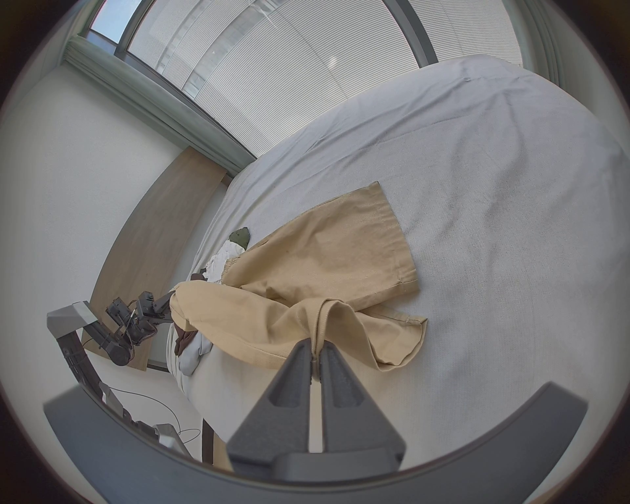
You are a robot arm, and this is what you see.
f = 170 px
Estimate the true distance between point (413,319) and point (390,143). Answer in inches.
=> 15.5 in.
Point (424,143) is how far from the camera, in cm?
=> 28.9 cm.
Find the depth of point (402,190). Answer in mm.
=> 277 mm.
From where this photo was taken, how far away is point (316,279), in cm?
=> 27.7 cm.
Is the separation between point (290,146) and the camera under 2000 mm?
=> Yes.
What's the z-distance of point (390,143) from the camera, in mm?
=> 351 mm.
